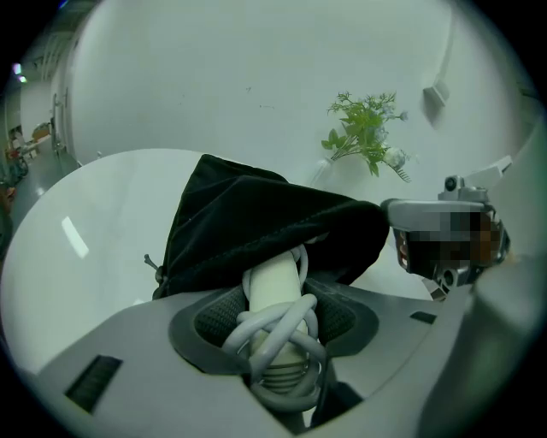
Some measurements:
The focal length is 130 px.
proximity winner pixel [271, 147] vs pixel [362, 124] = pixel [362, 124]
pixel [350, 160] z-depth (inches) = 14.2
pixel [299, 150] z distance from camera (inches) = 14.8
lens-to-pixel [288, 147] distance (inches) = 14.8
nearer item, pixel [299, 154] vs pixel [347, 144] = pixel [347, 144]
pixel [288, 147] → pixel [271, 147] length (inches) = 2.2
